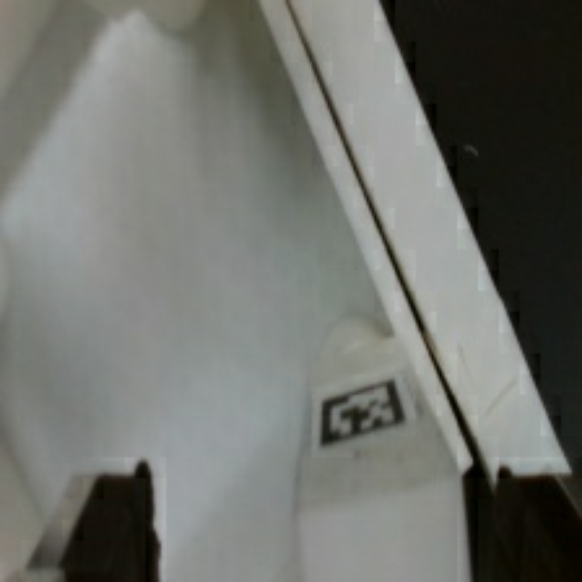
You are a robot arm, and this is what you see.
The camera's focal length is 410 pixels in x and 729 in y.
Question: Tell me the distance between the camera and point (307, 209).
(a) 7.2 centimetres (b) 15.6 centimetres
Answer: (b) 15.6 centimetres

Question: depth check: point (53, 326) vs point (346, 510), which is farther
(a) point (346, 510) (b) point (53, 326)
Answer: (b) point (53, 326)

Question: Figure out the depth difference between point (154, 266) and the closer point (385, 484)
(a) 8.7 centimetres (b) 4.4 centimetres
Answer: (a) 8.7 centimetres

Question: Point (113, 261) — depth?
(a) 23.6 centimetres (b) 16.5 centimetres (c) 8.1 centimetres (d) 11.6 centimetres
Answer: (b) 16.5 centimetres

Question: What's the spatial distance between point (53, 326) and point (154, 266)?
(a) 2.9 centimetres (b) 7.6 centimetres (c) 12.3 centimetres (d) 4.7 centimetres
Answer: (d) 4.7 centimetres

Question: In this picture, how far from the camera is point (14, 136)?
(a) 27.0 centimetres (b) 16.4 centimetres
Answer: (b) 16.4 centimetres

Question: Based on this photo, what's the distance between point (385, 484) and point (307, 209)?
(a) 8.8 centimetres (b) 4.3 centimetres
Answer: (a) 8.8 centimetres

